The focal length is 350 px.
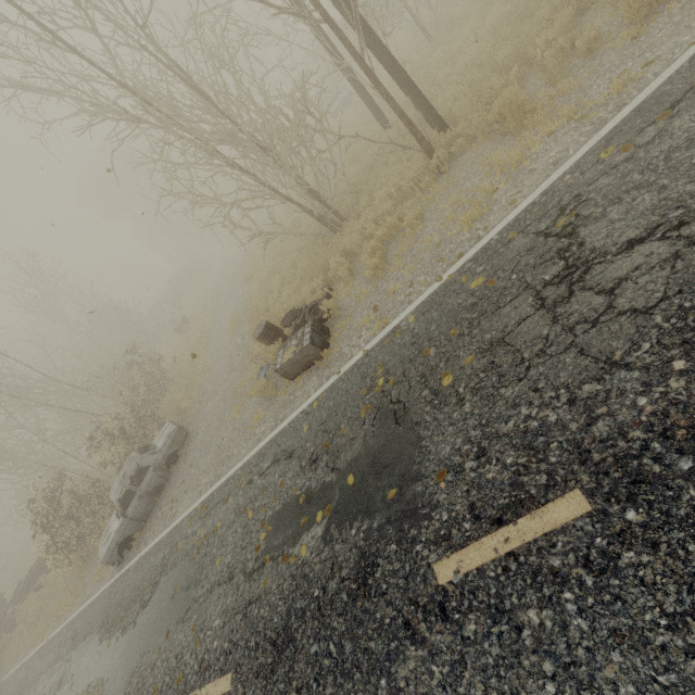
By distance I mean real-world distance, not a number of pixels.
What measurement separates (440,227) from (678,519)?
548 centimetres

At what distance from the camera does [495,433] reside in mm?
3510

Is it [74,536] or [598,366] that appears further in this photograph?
[74,536]

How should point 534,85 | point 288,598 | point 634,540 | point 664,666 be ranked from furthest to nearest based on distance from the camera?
1. point 534,85
2. point 288,598
3. point 634,540
4. point 664,666

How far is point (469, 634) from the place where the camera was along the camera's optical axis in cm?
284

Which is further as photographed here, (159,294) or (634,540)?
(159,294)

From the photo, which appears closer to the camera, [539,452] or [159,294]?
[539,452]

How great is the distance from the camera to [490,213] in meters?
5.66

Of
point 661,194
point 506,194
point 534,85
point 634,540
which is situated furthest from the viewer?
point 534,85

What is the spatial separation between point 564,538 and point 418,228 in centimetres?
586

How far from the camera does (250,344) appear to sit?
11.9 meters

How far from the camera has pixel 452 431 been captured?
390cm

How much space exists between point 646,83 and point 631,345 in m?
4.06

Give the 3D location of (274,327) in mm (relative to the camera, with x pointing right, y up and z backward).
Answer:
(-1885, 517, -8938)

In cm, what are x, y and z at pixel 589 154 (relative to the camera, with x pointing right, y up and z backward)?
(314, 250, -452)

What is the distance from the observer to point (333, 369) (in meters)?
6.86

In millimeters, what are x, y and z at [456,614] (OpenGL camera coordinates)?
(937, -2288, -2982)

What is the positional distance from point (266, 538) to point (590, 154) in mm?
7124

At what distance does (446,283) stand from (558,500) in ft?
11.1

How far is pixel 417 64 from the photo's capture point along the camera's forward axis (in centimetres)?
1232

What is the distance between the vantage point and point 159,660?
19.8 ft

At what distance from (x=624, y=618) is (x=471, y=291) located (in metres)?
3.62
